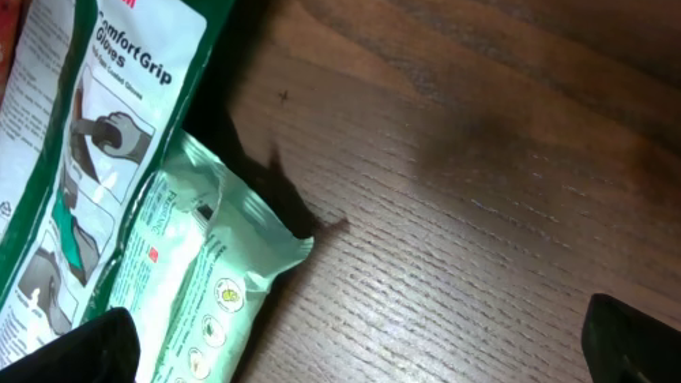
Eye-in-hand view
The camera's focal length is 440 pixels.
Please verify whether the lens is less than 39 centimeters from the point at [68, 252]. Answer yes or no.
yes
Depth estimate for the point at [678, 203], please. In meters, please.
0.12
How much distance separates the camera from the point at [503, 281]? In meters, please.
0.14
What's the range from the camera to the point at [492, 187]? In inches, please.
5
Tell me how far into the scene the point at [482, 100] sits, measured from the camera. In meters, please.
0.14
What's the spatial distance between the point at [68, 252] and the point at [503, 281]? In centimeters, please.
19
